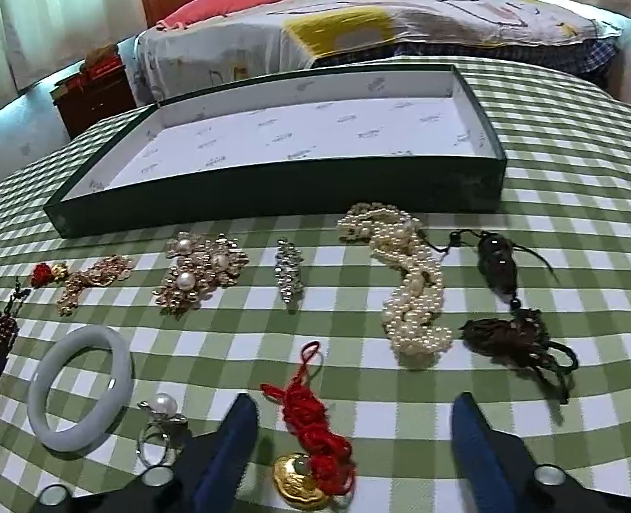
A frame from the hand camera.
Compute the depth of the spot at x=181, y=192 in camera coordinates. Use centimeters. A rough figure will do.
23 cm
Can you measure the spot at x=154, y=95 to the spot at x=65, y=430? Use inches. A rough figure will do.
83 in
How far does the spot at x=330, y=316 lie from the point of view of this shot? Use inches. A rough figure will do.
7 in
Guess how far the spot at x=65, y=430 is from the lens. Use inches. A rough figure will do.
6 in
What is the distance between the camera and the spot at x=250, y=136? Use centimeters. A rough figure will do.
33 cm
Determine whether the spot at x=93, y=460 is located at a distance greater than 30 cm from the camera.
No
